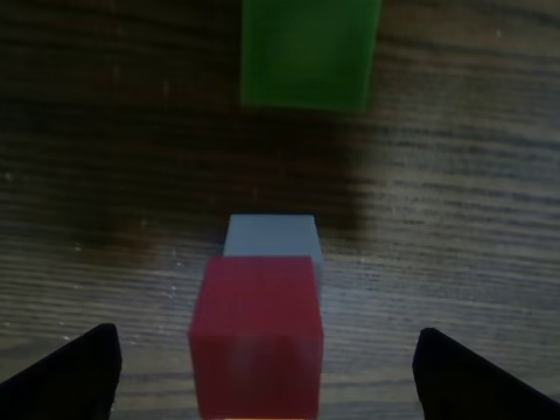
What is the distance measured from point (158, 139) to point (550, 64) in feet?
0.355

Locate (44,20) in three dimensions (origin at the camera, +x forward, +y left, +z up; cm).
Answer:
(9.3, 6.0, 4.8)

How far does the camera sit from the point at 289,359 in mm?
74

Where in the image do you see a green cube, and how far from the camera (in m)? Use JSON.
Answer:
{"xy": [308, 53], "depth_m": 0.072}

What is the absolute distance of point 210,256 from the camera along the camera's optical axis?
4.90 inches

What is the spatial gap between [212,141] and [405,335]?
99 mm

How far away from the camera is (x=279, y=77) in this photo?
0.075 m

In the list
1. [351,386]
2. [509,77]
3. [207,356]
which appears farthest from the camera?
[351,386]

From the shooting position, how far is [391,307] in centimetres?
13.6

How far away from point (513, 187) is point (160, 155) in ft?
0.350

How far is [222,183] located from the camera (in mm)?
114

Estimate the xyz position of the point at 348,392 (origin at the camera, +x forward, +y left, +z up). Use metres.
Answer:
(0.154, -0.028, -0.074)

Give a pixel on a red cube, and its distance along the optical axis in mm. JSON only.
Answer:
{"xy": [256, 333], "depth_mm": 72}

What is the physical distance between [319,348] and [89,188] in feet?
0.276

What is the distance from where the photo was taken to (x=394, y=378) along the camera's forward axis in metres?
0.152

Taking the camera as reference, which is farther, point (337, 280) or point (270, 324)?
point (337, 280)

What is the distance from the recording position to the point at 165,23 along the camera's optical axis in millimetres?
95

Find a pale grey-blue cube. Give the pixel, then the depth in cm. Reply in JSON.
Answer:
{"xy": [271, 237], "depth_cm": 10.6}

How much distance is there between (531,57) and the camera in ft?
0.335

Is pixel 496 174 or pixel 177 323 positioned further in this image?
pixel 177 323
